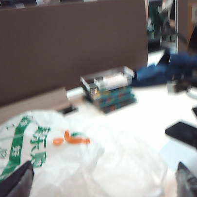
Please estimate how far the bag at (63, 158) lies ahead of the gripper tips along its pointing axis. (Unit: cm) around 15.4 centimetres
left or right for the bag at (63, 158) left
